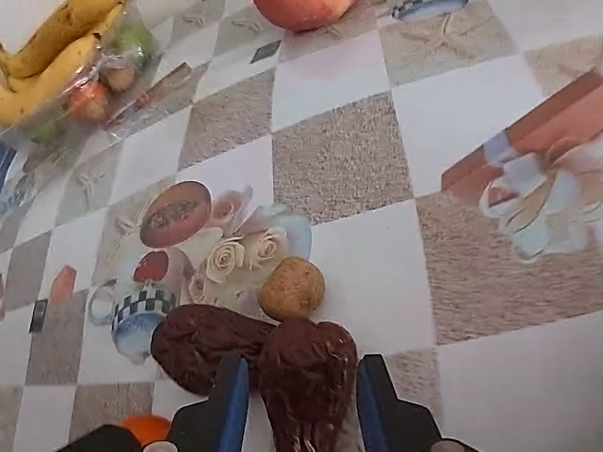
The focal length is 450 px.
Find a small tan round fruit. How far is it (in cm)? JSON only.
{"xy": [291, 290], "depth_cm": 16.5}
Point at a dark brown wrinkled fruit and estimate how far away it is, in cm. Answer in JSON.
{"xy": [308, 398], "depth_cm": 13.6}
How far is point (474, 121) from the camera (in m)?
0.175
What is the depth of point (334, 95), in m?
0.222
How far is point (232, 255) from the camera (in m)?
0.211
